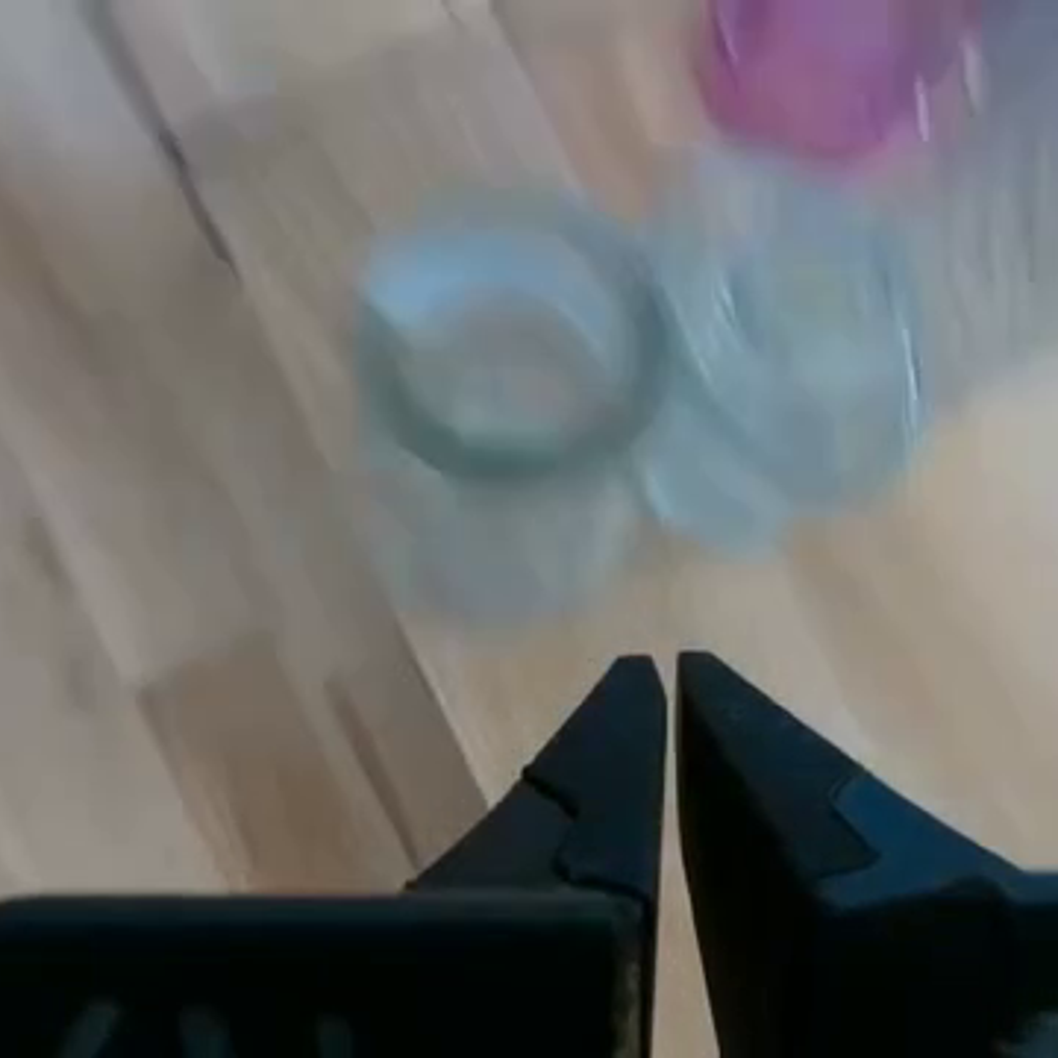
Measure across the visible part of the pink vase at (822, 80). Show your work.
True size ≈ 5.9 cm
Opposite edges: (697, 80), (938, 80)
Size in the image = 938 - 697 = 241 px
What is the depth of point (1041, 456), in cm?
24.3
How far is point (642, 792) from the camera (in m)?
0.071
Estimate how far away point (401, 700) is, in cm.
25.7
